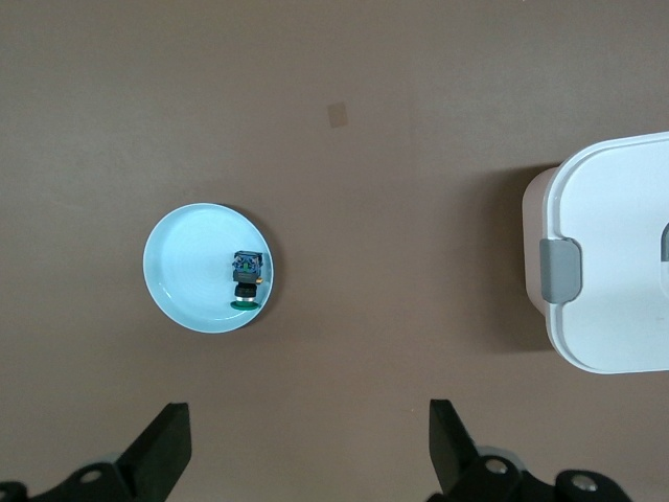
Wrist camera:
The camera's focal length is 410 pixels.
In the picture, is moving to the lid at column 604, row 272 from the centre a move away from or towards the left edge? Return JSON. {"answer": "away from"}
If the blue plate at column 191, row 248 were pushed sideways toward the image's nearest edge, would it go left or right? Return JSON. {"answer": "left"}
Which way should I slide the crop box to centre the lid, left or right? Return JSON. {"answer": "right"}
